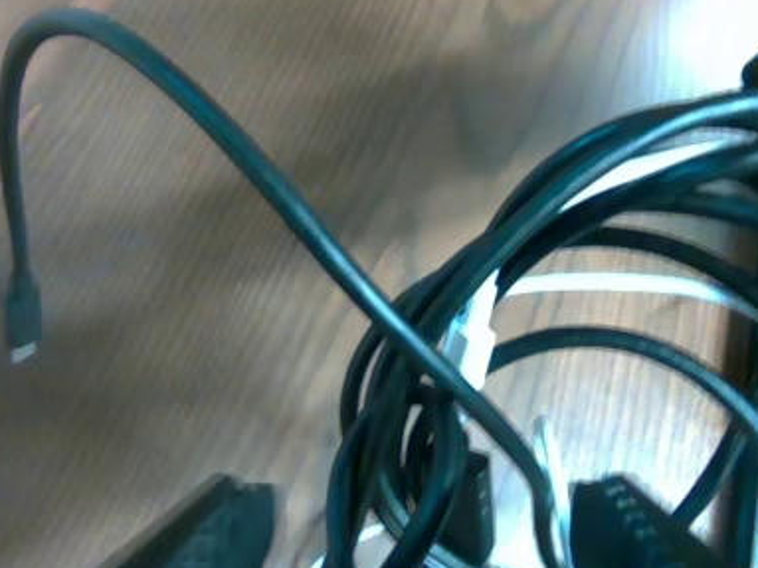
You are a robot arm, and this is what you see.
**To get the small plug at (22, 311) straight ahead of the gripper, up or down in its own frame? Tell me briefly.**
Move the gripper down.

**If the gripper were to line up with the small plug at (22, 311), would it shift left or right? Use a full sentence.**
To bring the tool in line with the small plug at (22, 311), nudge it left.

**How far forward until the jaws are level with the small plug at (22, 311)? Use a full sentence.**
Projected onto the approach axis, the distance from the fingertips to the small plug at (22, 311) comes to 16.5 cm.

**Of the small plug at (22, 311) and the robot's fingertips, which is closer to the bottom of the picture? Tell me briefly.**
The robot's fingertips are closer to the bottom edge than the small plug at (22, 311).

